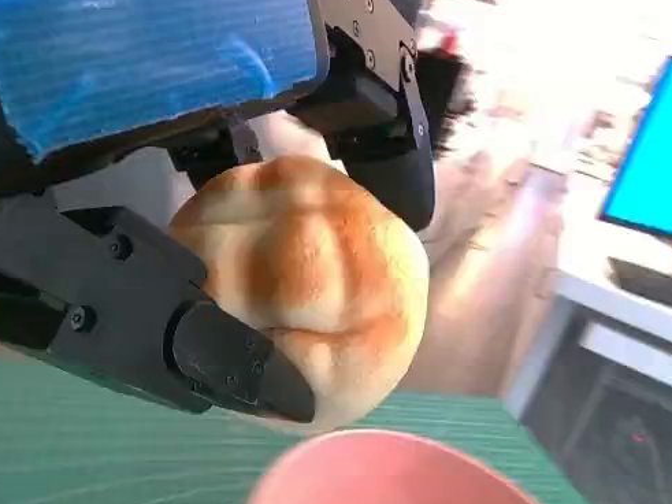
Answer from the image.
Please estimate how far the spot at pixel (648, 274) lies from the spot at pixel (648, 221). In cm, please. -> about 16.2 cm
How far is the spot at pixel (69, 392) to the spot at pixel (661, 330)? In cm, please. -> about 101.5 cm
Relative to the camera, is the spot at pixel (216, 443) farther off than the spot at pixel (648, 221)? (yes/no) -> no
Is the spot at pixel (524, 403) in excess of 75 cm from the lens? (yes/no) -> yes
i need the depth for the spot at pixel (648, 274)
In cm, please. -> about 114.9 cm
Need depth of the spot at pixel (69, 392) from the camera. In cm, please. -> about 42.3 cm
